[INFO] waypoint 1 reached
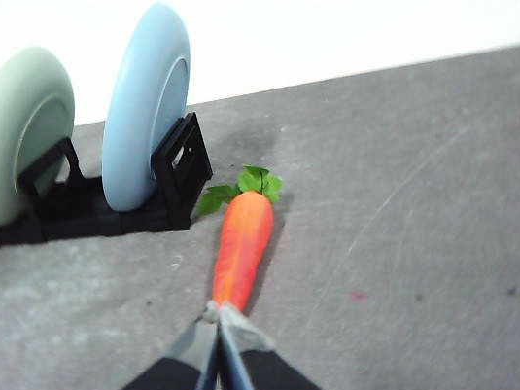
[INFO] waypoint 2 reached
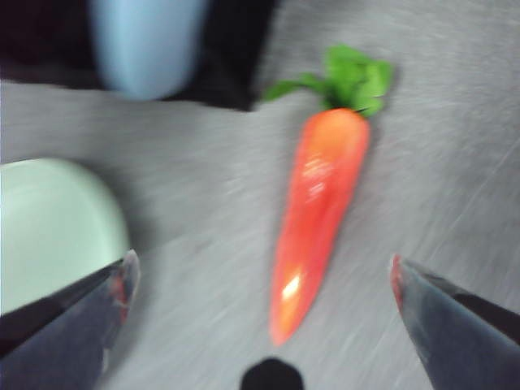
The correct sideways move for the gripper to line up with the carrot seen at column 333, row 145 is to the right.
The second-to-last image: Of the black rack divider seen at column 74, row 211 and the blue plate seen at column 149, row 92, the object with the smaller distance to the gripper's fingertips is the blue plate.
